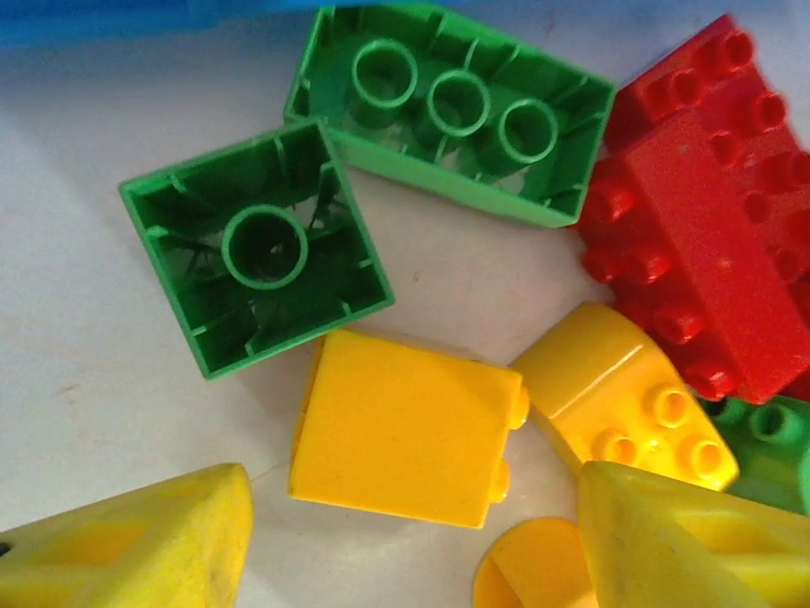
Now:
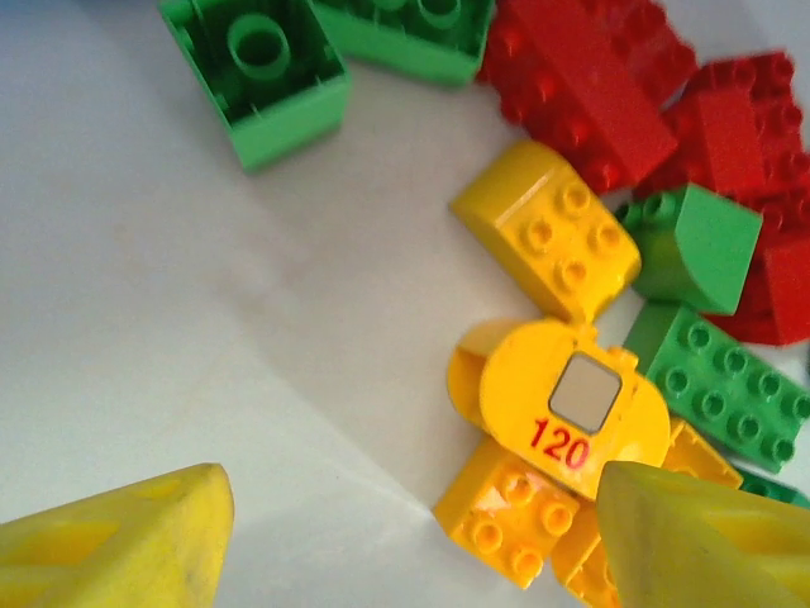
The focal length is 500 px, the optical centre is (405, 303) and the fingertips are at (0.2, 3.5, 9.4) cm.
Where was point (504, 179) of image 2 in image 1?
[571, 353]
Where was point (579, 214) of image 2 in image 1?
[671, 425]
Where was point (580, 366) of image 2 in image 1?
out of view
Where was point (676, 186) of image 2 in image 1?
[802, 400]
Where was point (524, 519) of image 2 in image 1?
out of view
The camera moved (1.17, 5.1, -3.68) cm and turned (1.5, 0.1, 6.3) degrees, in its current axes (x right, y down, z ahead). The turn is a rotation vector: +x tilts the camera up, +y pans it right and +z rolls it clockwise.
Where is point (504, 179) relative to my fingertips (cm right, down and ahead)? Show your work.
Match in image 1: (571, 353)
Lens distortion: small
Corrected for the turn = (571, 353) rotated by (-1.5, -0.1, -6.3) degrees = (576, 348)
Parallax in y = 348 − 179 = 169 px
Pixels from centre = 348 − 303 = 45 px
Depth = (focal length × move down − pixels from centre × move ahead) / parallax = (500 × 5.1 − 45 × (-3.68)) / 169 = (2550 − (-165.6)) / 169 = 2715.6 / 169 = 16.1 cm
Right of the camera = (x − centre x) × depth / focal length = (504 − 405) × 16.1 / 500 = 3.2 cm
Down from the camera = (y − centre y) × depth / focal length = (179 − 303) × 16.1 / 500 = -4.0 cm
Offset = (right, down, depth) − fingertips = (3.2, -4.0, 16.1) − (0.2, 3.5, 9.4) = (3.0, -7.5, 6.7) cm
Would the fingertips close on that exact spot? no
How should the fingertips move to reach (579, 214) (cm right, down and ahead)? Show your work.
Match in image 1: (671, 425)
Lens distortion: small
Corrected for the turn = (671, 425) rotated by (-1.5, -0.1, -6.3) degrees = (684, 409)
Parallax in y = 409 − 214 = 195 px
Pixels from centre = 409 − 303 = 106 px
Depth = (focal length × move down − pixels from centre × move ahead) / parallax = (500 × 5.1 − 106 × (-3.68)) / 195 = (2550 − (-390.08)) / 195 = 2940.08 / 195 = 15.1 cm
Right of the camera = (x − centre x) × depth / focal length = (579 − 405) × 15.1 / 500 = 5.3 cm
Down from the camera = (y − centre y) × depth / focal length = (214 − 303) × 15.1 / 500 = -2.7 cm
Offset = (right, down, depth) − fingertips = (5.3, -2.7, 15.1) − (0.2, 3.5, 9.4) = (5.1, -6.2, 5.7) cm
Would the fingertips close on that exact spot? no
